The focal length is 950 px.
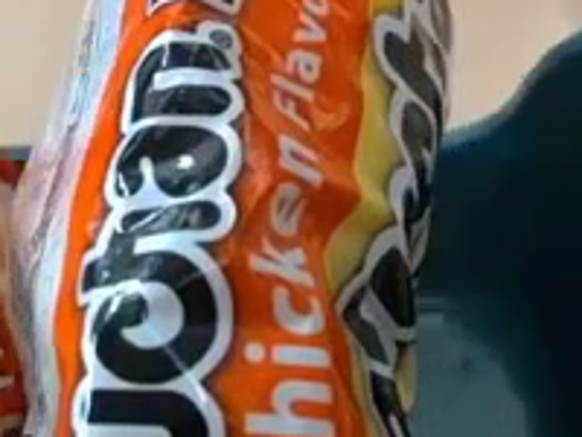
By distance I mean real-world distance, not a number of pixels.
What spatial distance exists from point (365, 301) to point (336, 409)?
0.45 inches

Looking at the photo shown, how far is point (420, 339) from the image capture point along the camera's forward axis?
19.0cm

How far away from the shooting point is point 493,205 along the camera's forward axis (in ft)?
0.519

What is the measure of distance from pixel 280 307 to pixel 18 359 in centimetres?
6.1

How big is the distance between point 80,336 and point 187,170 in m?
0.016

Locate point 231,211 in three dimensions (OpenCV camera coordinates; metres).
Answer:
(-0.005, 0.000, 0.073)

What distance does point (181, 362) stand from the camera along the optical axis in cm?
6.8

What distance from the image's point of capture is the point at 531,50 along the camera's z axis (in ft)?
0.701

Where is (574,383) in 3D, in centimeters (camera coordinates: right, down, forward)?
(4.9, 3.0, 17.7)

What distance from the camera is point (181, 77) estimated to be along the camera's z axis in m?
0.079

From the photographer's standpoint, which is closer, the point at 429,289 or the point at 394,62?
the point at 394,62

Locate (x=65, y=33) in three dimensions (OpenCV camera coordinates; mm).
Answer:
(-53, -43, 220)

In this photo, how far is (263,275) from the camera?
72 mm

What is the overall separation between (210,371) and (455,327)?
129 mm

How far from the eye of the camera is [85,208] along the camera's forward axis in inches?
3.01

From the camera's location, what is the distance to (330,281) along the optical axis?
0.075m

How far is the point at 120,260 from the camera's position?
0.072 metres
